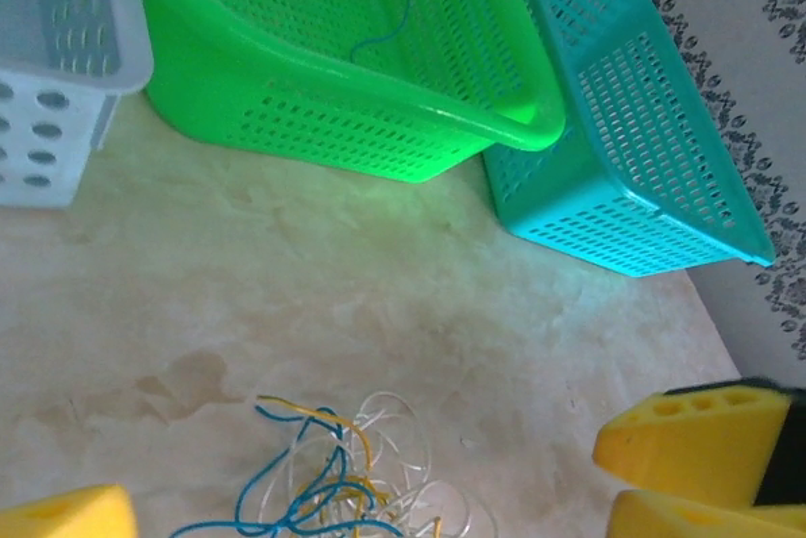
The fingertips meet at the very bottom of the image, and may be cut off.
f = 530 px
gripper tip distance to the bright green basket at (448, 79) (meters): 0.358
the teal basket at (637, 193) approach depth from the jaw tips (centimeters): 25.2
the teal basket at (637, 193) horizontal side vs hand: right
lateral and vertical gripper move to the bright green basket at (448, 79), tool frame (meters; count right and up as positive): [0.056, 0.061]
